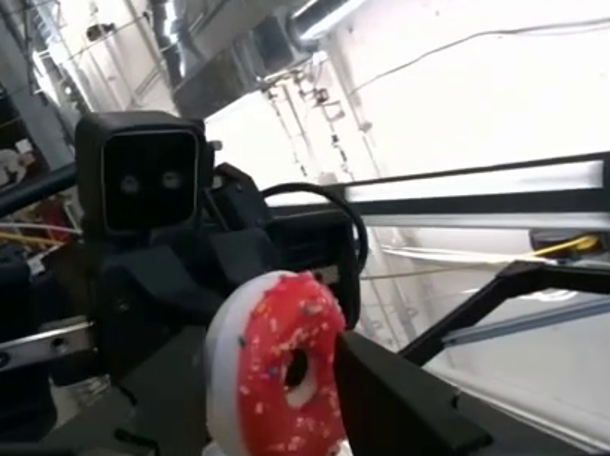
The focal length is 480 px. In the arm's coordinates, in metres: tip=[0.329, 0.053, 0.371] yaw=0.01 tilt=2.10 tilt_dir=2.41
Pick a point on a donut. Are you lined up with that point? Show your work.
Donut: at (282, 373)
Where the gripper would land if lowered straight down: (227, 389)
Offset right in the image ≈ 0.005 m
Offset up in the image ≈ 0.001 m
Image right, in the arm's axes = (cos(yaw), sin(yaw)) = (cos(0.01), sin(0.01)) = (1.000, 0.010)
Image up, in the arm's axes = (-sin(yaw), cos(yaw)) = (-0.010, 1.000)
Move = offset right × image right + offset up × image up = 0.005 × (1.000, 0.010) + 0.001 × (-0.010, 1.000) = (0.005, 0.001) m
New position = tip + move = (0.329, 0.053) + (0.005, 0.001) = (0.334, 0.054) m
Distance to move = √(0.005² + 0.001²) = 0.005 m
Lined up (within 0.02 m)? 0.005 < 0.02, so yes
